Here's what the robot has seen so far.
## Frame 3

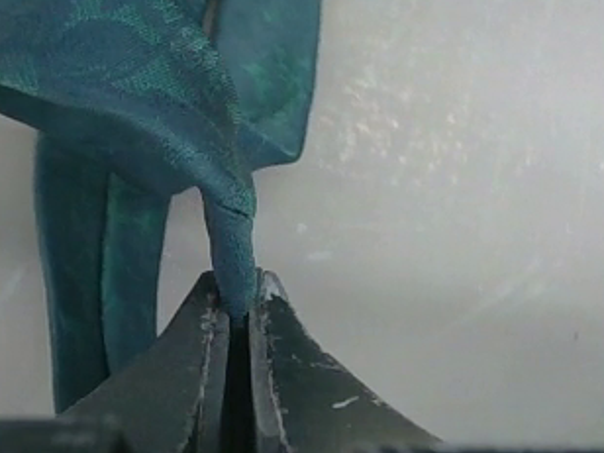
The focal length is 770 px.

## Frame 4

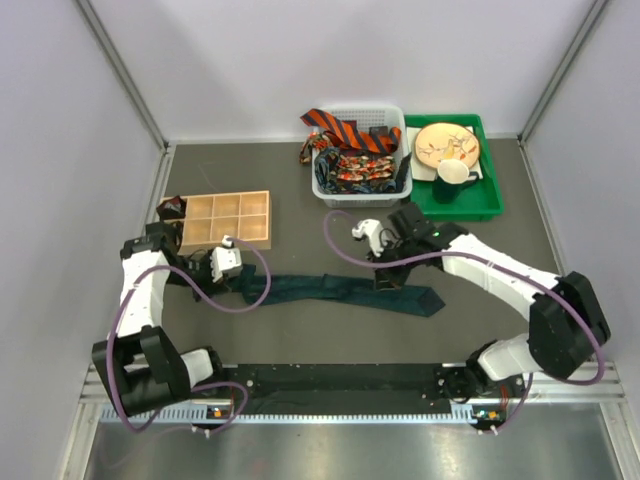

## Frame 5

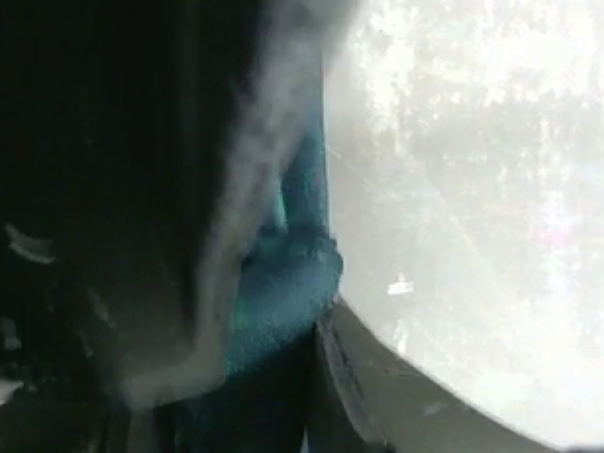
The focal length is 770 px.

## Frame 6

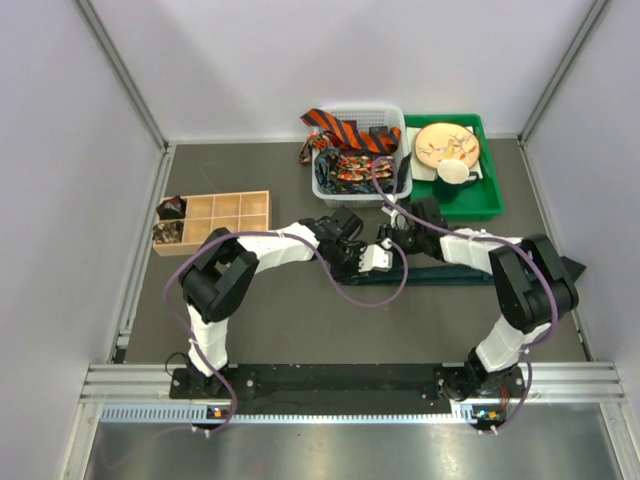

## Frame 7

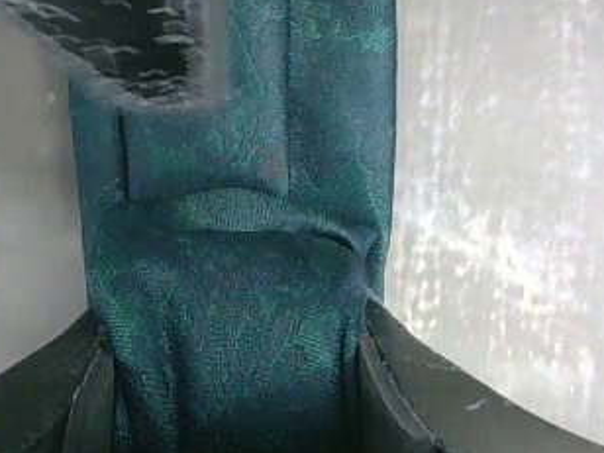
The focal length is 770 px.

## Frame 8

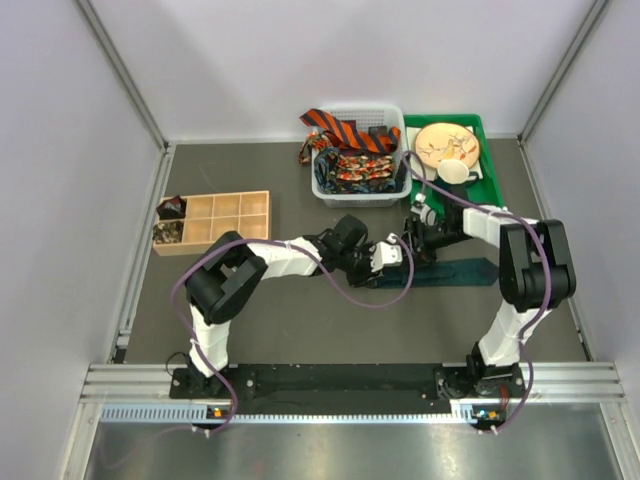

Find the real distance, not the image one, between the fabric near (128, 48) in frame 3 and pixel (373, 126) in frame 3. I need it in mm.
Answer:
130 millimeters
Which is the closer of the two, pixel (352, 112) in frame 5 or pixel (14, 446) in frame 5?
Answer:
Pixel (14, 446) in frame 5
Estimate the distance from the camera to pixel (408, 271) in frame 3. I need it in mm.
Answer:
252 millimeters
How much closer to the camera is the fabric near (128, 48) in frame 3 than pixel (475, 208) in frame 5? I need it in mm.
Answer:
27 millimeters
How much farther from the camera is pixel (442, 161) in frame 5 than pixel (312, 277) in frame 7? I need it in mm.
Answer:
25 millimeters
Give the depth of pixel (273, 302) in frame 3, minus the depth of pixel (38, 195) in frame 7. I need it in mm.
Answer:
-22 millimeters
